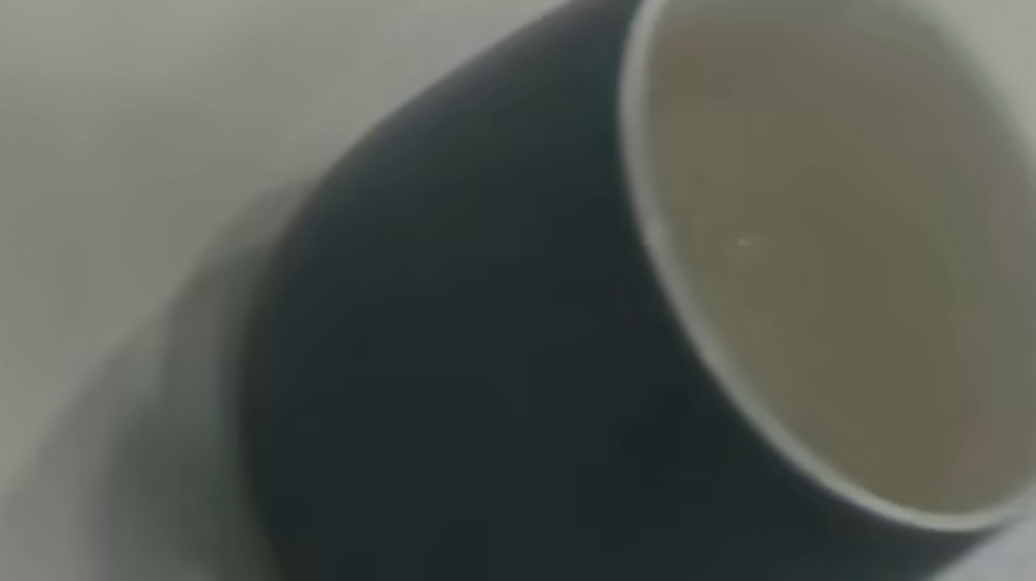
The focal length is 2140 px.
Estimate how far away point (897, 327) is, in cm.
28.9
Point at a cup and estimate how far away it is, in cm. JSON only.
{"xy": [659, 348], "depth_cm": 23.1}
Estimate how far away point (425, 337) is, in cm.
25.4
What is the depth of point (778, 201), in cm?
29.3
